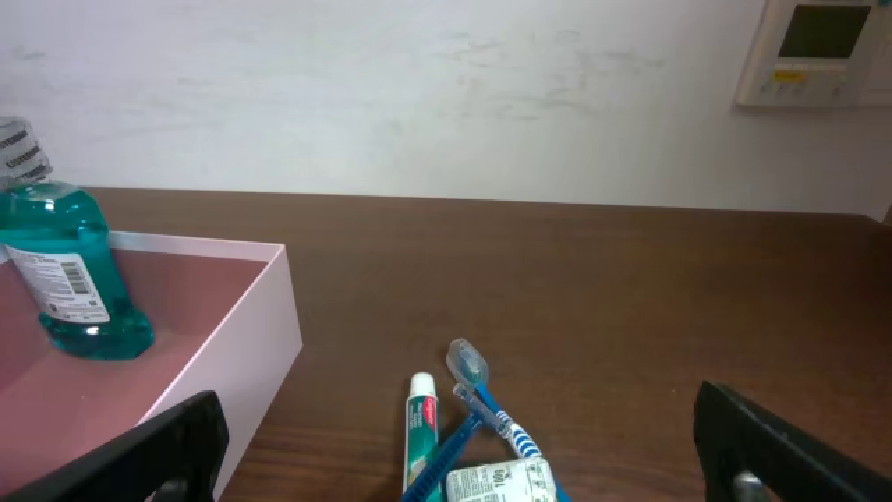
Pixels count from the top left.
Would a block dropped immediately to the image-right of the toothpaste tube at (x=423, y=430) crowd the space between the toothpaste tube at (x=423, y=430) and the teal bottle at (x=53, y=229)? No
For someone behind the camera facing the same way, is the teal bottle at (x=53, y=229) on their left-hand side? Yes
